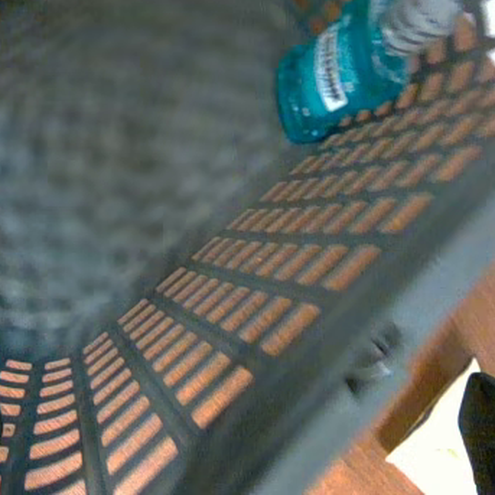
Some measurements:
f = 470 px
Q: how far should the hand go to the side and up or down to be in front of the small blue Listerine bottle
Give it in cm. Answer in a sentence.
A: Move 7.4 cm to the right and 3.1 cm up to align with the small blue Listerine bottle.
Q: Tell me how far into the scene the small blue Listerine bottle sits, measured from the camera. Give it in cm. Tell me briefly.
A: Roughly 31.5 cm from the viewpoint.
